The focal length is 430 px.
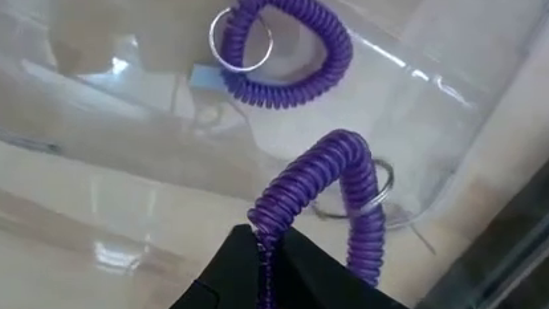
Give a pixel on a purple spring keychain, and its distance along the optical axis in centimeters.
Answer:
(320, 185), 10.7 centimeters

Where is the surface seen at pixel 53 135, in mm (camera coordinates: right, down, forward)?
(-94, -8, 177)

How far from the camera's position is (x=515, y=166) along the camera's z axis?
0.786 ft

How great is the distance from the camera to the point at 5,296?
204 mm

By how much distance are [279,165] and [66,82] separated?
0.328 feet

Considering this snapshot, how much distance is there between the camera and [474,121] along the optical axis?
221mm

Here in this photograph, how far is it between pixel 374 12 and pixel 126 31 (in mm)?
102

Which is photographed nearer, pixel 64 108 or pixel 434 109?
pixel 64 108

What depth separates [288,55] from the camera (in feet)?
0.607

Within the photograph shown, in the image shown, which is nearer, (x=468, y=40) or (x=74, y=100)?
(x=74, y=100)

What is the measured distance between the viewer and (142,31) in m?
0.168

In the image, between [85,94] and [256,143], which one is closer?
[85,94]

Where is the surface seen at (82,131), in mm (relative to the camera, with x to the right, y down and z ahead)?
(-82, -10, 179)

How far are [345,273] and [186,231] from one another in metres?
0.146

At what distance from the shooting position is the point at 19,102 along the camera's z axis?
0.168m

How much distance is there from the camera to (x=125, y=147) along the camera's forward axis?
0.186 metres

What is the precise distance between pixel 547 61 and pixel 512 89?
1.9 centimetres

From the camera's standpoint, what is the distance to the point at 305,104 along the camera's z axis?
184 millimetres
